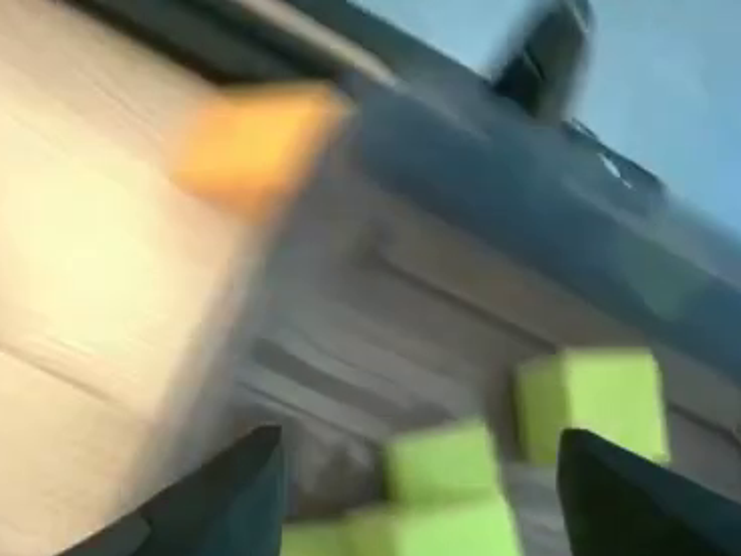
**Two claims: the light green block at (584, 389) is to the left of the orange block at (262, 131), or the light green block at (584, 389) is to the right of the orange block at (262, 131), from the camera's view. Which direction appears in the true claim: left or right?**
right

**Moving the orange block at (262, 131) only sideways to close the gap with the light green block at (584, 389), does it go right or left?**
right

